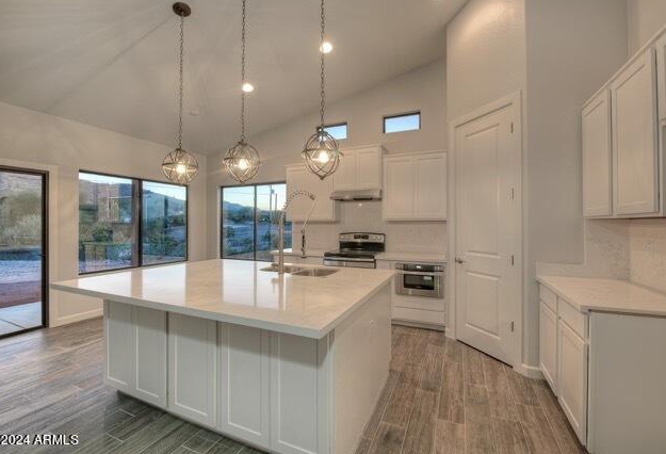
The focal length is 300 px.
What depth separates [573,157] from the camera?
2.47 meters

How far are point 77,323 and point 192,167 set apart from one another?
2.99 meters

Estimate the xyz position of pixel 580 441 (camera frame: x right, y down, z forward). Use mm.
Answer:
(1486, 1290, 1753)

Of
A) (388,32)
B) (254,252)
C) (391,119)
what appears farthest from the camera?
(254,252)

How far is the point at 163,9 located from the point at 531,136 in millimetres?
3542

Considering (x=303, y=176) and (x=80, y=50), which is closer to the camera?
(x=80, y=50)

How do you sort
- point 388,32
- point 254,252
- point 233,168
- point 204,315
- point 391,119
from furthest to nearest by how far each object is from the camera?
point 254,252 > point 391,119 > point 388,32 > point 233,168 > point 204,315

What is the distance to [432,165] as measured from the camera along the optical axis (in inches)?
158

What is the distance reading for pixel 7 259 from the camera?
3.61m

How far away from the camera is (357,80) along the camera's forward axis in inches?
179

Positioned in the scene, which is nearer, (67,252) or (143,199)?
(67,252)

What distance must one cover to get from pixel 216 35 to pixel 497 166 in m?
3.25

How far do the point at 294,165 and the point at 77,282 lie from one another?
3.40 metres

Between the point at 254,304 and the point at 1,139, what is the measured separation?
4.11m

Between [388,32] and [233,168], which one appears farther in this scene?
[388,32]

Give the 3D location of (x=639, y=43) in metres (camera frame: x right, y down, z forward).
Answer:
(2.32, -1.39, 2.21)

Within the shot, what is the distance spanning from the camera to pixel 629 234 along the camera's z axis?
235cm

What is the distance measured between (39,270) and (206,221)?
2.67 m

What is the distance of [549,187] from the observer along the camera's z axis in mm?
2536

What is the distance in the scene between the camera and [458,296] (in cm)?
333

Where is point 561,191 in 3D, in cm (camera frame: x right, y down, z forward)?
(195, -31, 251)

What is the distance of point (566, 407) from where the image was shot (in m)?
1.92

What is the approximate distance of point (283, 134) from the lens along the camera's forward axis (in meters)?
5.50
